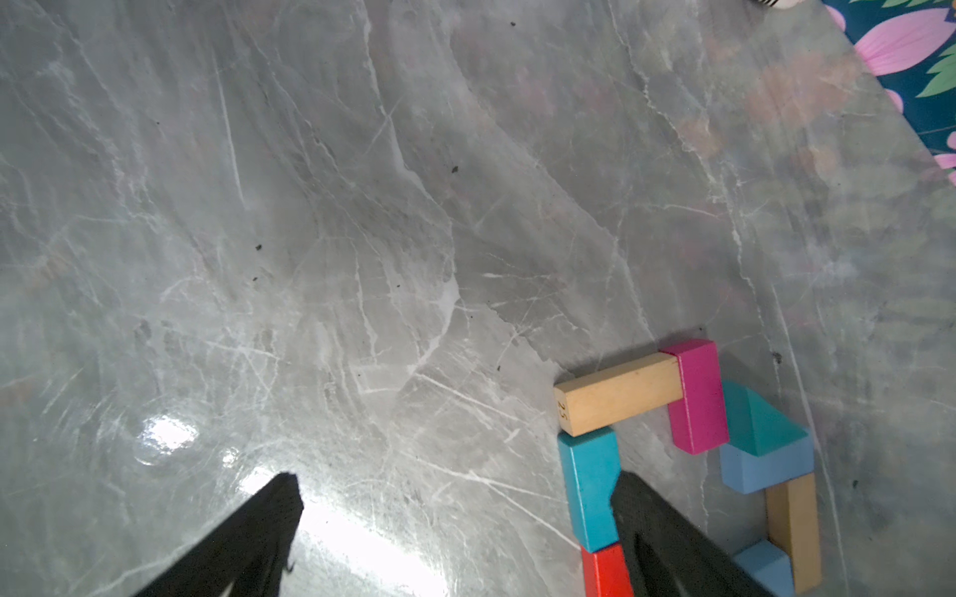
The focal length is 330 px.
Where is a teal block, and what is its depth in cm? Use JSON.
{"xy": [589, 452], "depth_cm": 18.7}
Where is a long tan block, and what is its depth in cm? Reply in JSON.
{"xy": [625, 390], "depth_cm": 19.1}
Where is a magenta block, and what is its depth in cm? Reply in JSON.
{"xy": [698, 413], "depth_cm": 20.2}
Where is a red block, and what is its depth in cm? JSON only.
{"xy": [605, 568], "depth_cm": 19.0}
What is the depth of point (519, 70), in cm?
18.6
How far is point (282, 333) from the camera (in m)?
0.16
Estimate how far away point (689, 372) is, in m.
0.20
